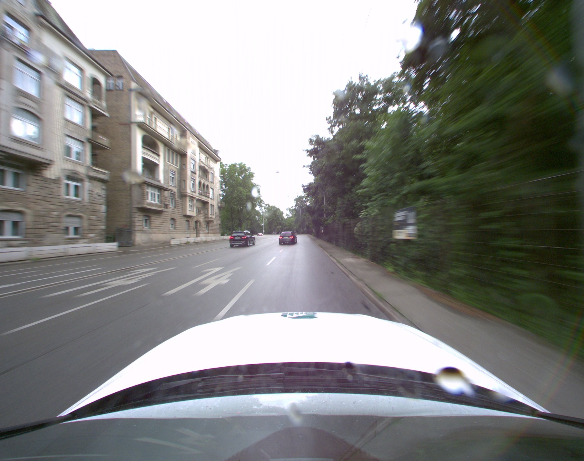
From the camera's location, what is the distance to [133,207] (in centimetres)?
2585

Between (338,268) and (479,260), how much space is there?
4514mm

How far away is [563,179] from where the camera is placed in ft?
9.47

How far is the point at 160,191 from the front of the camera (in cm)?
2916

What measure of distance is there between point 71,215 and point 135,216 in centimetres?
715

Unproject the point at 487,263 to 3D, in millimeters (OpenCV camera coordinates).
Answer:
(4228, 737, 4825)

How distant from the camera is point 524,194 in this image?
3.11 m

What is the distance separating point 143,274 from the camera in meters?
8.00

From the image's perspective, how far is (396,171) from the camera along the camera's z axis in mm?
8684

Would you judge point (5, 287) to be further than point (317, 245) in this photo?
No

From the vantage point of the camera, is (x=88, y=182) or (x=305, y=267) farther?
(x=88, y=182)

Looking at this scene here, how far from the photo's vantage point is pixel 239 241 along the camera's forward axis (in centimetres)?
2075

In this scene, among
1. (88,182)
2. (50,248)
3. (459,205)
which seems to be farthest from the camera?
(88,182)

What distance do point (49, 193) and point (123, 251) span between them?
21.9 feet

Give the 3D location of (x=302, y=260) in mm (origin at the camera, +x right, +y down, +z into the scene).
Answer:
(305, 1561, 11015)

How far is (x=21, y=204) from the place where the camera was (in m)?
15.3

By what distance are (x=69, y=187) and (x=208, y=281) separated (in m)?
21.9

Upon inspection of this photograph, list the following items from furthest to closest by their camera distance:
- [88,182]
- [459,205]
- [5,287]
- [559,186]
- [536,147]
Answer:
1. [88,182]
2. [5,287]
3. [459,205]
4. [536,147]
5. [559,186]

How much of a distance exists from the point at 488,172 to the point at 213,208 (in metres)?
47.4

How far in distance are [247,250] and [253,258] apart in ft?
16.9

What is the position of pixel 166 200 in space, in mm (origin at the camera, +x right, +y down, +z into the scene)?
(-18908, -4200, 31966)

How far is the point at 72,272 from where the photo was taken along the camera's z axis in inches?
361

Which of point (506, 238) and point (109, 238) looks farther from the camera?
point (109, 238)
